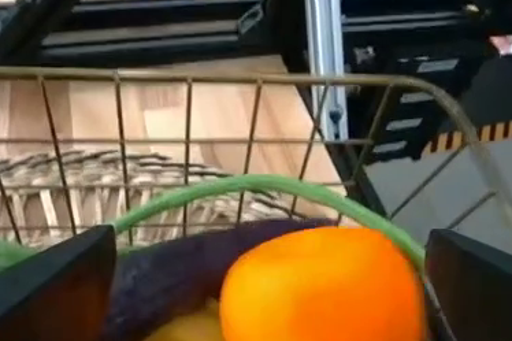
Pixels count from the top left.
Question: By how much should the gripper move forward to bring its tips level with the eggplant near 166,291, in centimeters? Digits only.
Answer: 5.4

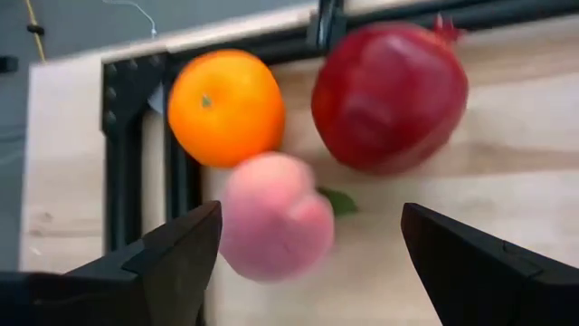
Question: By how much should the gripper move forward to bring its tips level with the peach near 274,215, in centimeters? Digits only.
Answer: 2.9

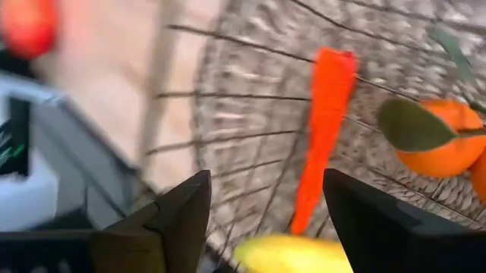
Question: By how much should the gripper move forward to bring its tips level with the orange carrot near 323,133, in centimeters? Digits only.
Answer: 8.2

